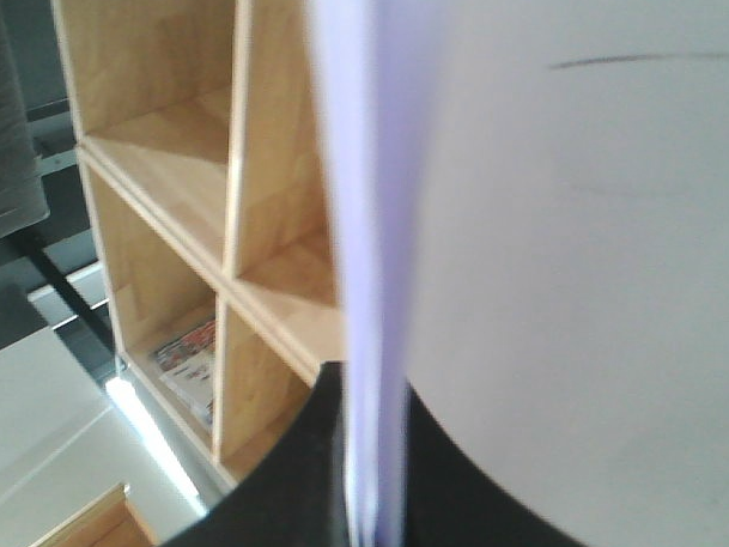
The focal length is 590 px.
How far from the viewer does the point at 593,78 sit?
310mm

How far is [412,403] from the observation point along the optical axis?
99mm

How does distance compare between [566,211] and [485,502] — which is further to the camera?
[566,211]

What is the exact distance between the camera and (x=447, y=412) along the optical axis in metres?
0.471

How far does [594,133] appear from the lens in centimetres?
32.3

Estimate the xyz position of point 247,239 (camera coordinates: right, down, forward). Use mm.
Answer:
(-130, -38, 659)

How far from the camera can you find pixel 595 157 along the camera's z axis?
330mm

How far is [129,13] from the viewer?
0.707 metres

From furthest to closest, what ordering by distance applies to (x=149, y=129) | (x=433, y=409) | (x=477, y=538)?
(x=149, y=129) → (x=433, y=409) → (x=477, y=538)

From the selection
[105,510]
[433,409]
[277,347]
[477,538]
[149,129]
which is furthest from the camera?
[105,510]

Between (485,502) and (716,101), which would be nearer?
(485,502)

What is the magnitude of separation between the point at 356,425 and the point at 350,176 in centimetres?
14.4

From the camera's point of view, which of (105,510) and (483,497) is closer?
(483,497)

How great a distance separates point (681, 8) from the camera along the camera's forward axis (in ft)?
0.867

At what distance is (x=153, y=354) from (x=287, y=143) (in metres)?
0.659

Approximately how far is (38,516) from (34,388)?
409 mm

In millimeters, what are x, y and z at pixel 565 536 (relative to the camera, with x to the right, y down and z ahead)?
(21, 28, 65)

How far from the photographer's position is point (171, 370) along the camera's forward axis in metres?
1.081

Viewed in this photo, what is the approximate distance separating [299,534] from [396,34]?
18.3 centimetres

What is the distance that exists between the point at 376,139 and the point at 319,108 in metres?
0.427

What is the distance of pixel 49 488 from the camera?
1.816 m

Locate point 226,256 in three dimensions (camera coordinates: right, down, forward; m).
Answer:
(-0.156, -0.019, 0.675)

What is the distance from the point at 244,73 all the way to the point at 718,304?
14.98 inches
